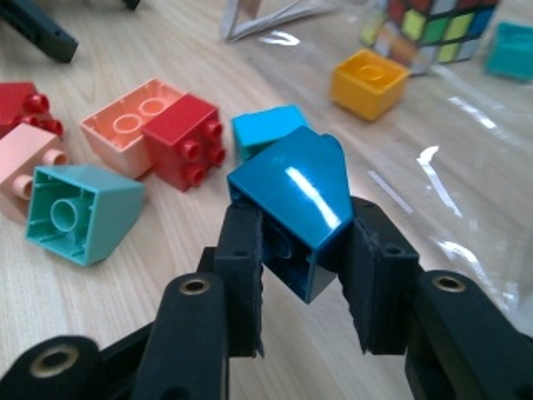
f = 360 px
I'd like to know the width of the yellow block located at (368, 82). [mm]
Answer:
Probably around 40 mm.
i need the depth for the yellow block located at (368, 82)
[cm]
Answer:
Depth: 20.1 cm.
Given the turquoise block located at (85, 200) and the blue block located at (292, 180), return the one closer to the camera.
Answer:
Going with the blue block.
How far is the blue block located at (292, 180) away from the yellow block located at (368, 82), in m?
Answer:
Looks like 0.131 m.
